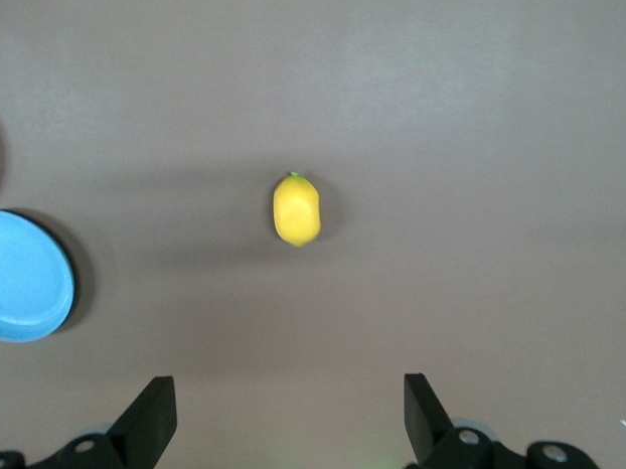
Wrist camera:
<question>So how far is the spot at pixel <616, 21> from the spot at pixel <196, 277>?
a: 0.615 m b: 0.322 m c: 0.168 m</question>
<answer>a: 0.615 m</answer>
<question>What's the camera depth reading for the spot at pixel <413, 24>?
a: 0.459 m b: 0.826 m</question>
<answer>a: 0.459 m</answer>
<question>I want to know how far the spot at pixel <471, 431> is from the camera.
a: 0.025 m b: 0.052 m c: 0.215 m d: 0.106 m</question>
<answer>d: 0.106 m</answer>
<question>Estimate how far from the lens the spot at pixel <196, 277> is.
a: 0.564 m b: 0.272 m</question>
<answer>a: 0.564 m</answer>
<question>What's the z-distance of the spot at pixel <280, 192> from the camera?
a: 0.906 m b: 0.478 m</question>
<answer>b: 0.478 m</answer>
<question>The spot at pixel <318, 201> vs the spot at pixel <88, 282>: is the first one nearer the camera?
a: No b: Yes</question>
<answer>b: Yes</answer>
